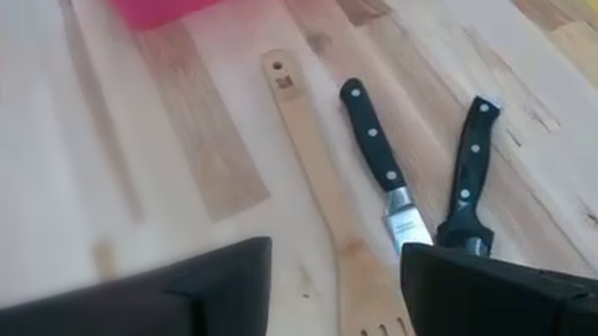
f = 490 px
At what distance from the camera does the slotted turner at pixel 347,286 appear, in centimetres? The slotted turner at pixel 347,286 sits about 32.5 centimetres away.
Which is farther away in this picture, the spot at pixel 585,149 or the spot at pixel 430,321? The spot at pixel 585,149 is more distant.
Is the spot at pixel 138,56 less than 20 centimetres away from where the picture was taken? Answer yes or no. no
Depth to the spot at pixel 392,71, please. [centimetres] The camera is 40.6 centimetres from the spot at pixel 392,71.
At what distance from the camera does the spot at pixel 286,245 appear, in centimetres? The depth is 34.3 centimetres.
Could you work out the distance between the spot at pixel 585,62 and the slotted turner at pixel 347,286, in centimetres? 26.5 centimetres
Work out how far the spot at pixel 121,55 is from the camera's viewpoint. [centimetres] 44.3 centimetres.
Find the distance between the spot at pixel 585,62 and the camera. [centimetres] It's about 39.3 centimetres away.
